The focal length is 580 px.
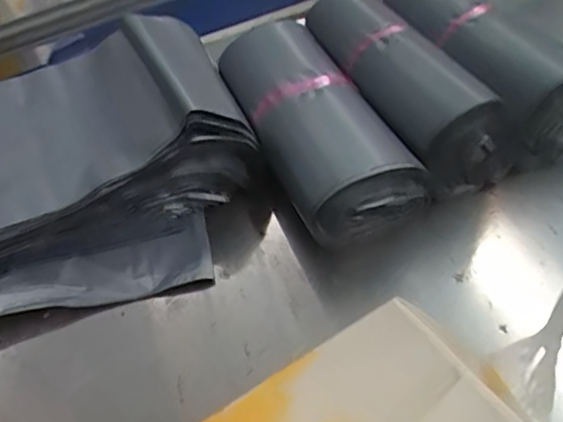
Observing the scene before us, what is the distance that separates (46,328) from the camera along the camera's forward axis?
0.42 meters

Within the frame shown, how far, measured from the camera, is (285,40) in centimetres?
58.1

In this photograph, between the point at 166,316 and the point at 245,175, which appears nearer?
the point at 166,316

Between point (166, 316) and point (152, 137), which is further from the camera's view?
point (152, 137)

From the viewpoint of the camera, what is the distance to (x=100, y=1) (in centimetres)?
107.3

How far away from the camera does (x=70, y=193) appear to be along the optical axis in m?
0.45

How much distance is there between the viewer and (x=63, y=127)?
0.52 m

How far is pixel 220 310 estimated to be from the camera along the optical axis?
0.42m

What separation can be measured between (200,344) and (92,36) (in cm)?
80.1

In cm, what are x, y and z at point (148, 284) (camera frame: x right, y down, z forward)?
(-10.1, 5.6, 44.1)

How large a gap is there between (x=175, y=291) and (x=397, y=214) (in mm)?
182

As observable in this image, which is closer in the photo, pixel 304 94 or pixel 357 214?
pixel 357 214

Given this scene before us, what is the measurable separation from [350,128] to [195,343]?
0.21 m

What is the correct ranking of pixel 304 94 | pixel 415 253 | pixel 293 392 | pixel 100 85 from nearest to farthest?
pixel 293 392 < pixel 415 253 < pixel 304 94 < pixel 100 85

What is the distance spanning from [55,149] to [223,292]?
20.2 cm

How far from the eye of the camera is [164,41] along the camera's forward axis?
1.900 ft

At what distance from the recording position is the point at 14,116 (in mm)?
550

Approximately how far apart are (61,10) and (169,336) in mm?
861

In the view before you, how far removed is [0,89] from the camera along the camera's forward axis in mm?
582

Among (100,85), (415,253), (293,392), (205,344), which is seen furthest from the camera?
(100,85)

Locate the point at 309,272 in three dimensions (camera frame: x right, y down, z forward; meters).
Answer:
(0.022, 0.047, 0.447)

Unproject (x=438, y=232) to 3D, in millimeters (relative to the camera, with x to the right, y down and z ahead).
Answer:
(122, 16, 449)
